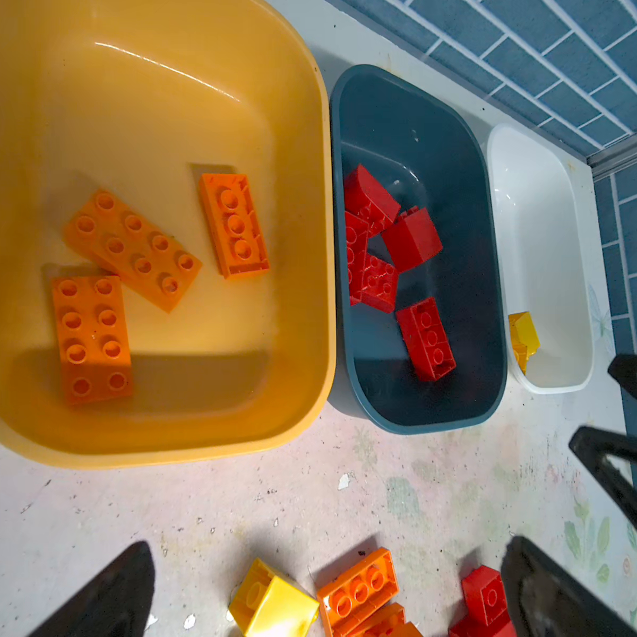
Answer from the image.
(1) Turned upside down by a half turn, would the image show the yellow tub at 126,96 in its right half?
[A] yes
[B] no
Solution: [A]
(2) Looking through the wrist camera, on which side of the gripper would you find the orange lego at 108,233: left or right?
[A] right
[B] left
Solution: [B]
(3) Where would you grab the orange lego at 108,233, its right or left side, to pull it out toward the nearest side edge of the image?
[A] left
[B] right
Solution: [A]
